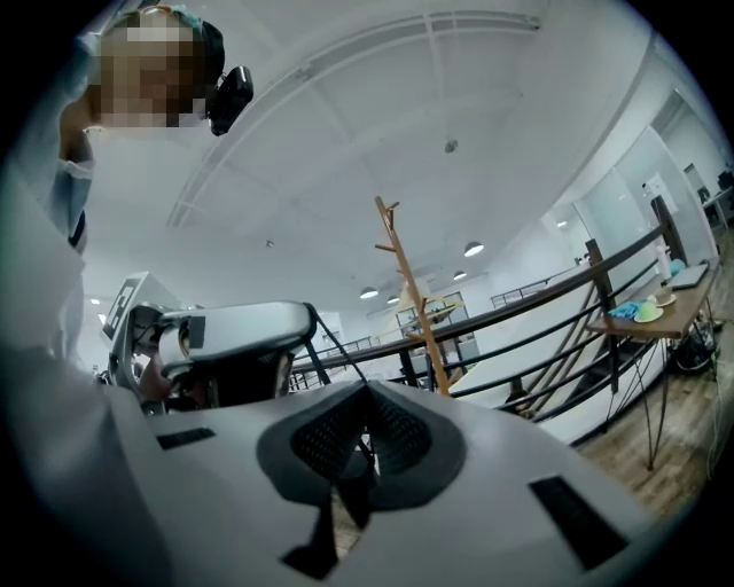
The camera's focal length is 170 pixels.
1. In the actual world, the spot at (477, 369) is how far from the spot at (349, 200)? Use centimeters. Tell me briefly.
It's about 354 cm.
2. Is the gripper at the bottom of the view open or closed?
The black fingers look closed, with their tips meeting.
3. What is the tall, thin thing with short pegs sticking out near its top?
a coat rack
4. Not the pixel distance, the real one: how far is the spot at (410, 197) from the coat rack at (411, 292)? Use centimeters. Tell me briefly.
Just about 329 cm.
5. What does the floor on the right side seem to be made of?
wood or wood-look planks
